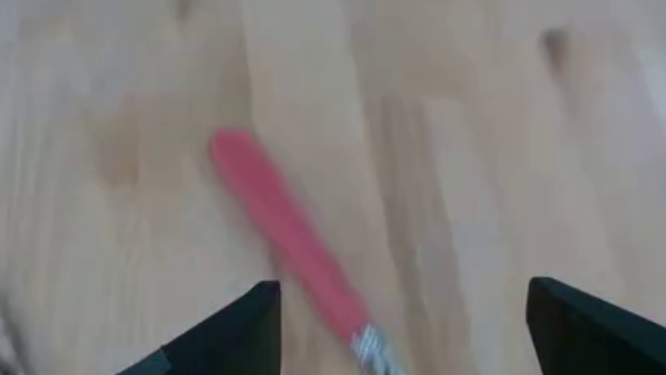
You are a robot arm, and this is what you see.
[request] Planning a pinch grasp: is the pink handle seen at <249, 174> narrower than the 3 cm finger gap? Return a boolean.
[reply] true
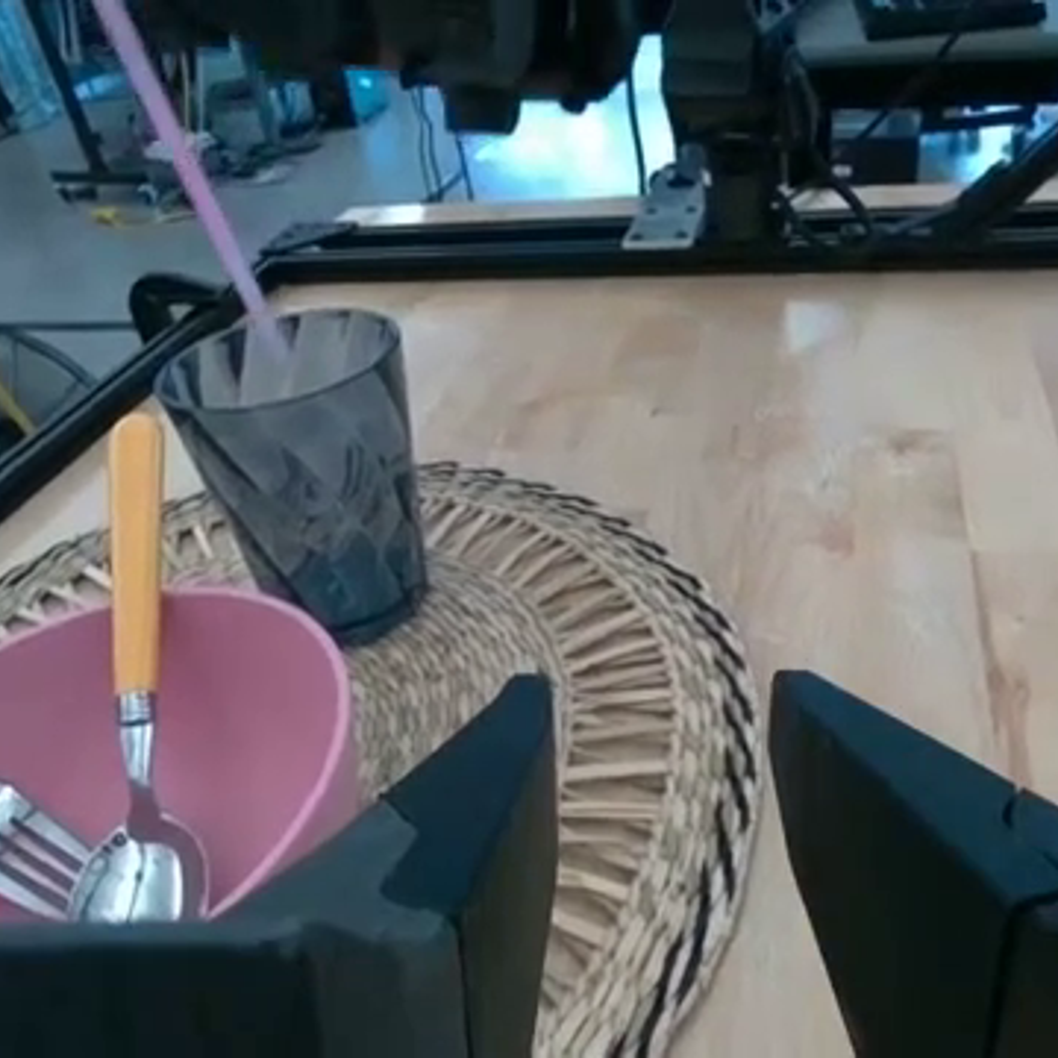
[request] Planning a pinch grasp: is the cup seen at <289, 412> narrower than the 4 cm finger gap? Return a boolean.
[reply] false
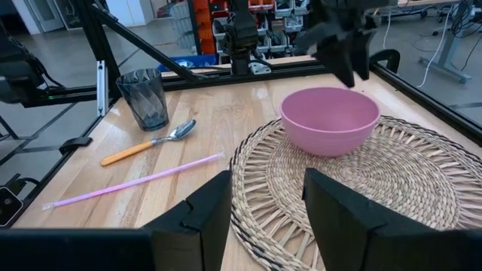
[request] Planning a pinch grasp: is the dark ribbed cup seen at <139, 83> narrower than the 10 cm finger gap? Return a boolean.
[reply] true
